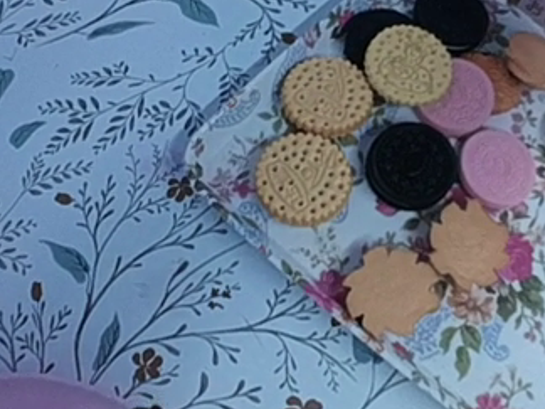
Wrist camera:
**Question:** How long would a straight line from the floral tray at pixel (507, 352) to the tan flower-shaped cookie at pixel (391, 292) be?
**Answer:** 0.069 m

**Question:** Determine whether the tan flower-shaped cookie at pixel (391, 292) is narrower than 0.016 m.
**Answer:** no

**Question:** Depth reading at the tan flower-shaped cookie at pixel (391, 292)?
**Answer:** 0.260 m

